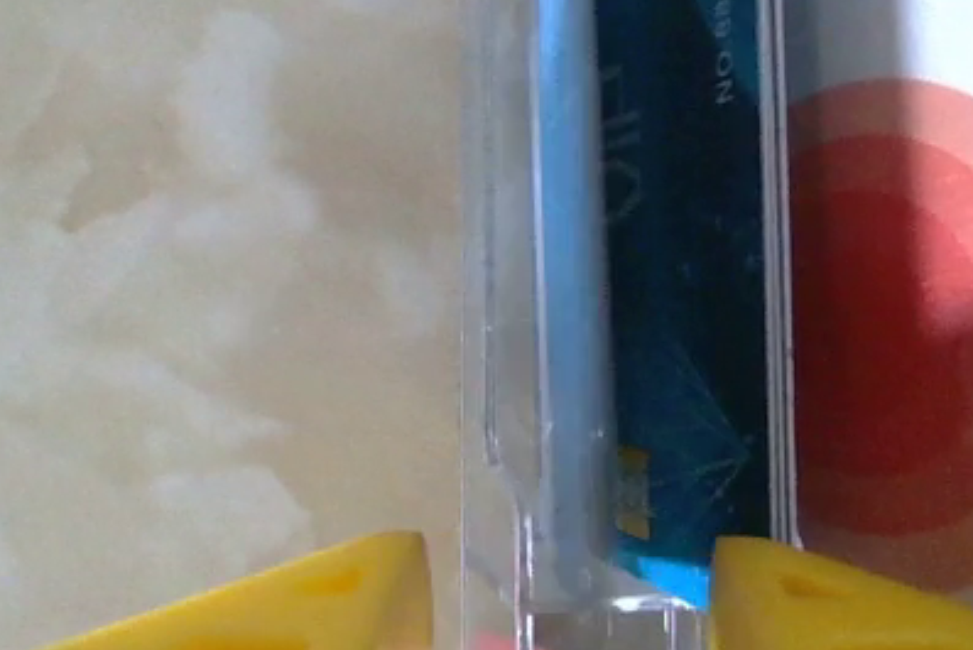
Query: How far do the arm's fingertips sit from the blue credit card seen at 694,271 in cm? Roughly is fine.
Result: 3
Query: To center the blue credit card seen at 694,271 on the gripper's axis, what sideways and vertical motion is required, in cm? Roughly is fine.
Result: right 1; up 3
